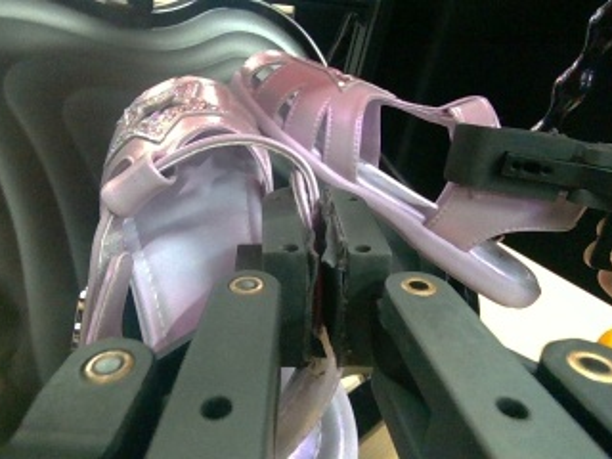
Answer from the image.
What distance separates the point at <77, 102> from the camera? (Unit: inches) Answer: 8.3
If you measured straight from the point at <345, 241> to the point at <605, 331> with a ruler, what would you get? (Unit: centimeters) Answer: 46.9
